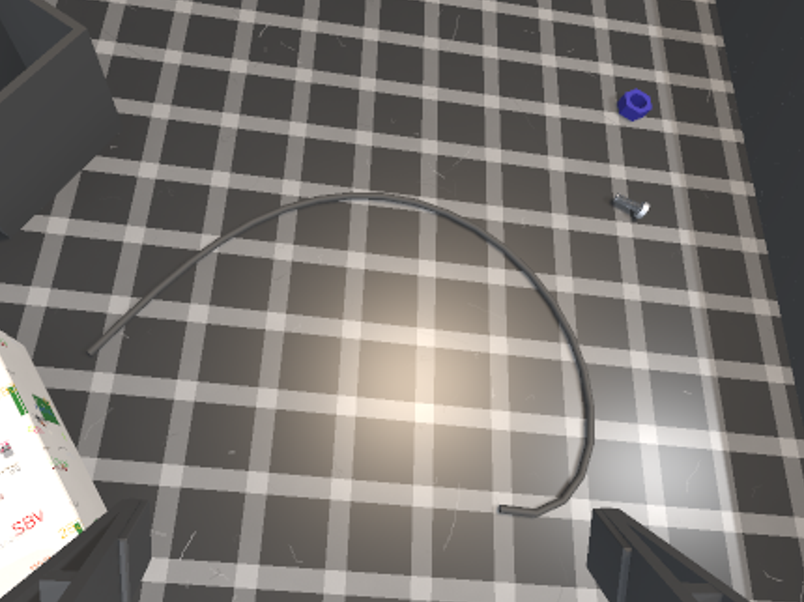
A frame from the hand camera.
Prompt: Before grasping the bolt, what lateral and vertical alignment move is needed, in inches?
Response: right: 7.7 inches / up: 2.6 inches

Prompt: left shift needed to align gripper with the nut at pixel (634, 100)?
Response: no

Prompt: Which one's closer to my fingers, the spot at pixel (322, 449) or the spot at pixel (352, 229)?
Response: the spot at pixel (322, 449)

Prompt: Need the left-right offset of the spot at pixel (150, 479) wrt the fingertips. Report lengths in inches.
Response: left: 4.2 inches

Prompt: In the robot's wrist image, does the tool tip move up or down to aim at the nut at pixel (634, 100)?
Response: up

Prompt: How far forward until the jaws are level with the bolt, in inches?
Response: around 10.8 inches

